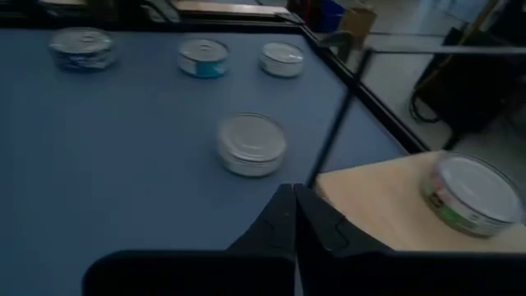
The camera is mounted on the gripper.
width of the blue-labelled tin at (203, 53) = 7.9 centimetres
